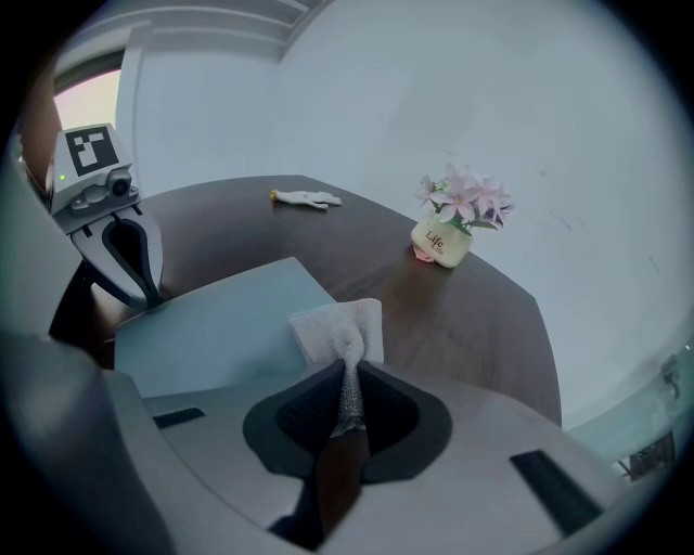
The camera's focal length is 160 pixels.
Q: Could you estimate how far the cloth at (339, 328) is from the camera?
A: That's 12.9 cm.
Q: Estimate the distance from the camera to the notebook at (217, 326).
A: Around 11.8 cm.
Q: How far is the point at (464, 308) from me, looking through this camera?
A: Its depth is about 23.1 cm.
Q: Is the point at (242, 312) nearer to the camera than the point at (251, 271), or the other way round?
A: the point at (242, 312)
